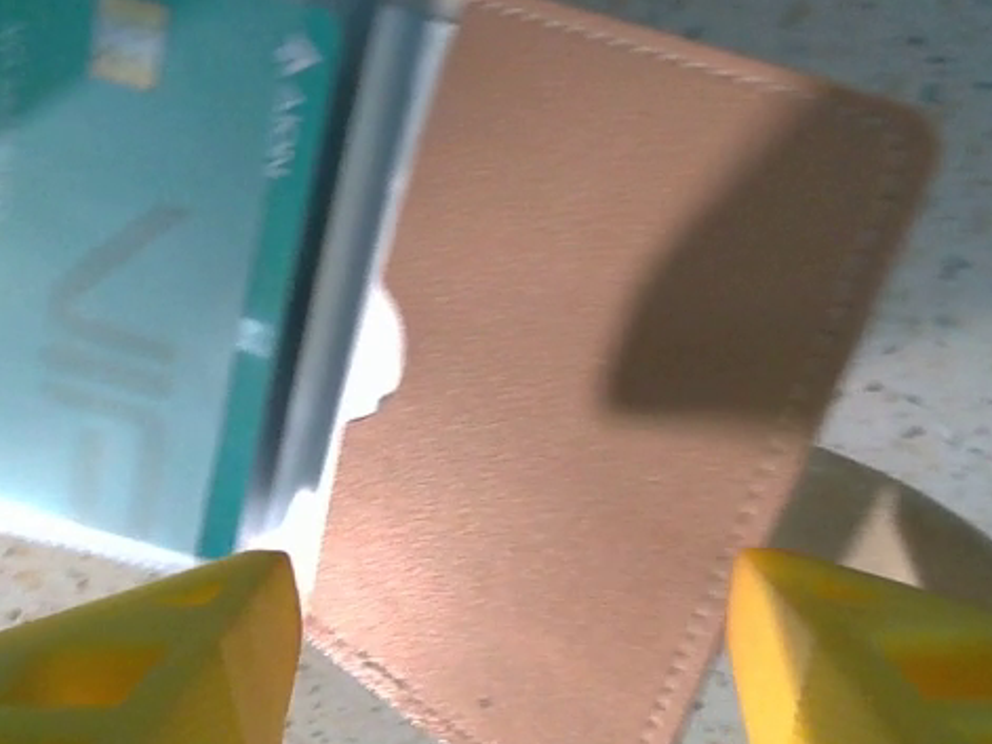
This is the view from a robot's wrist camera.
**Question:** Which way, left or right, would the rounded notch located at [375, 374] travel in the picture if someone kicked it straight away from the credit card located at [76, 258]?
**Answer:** right

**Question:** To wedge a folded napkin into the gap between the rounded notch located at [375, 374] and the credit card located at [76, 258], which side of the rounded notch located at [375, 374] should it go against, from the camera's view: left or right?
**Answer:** left

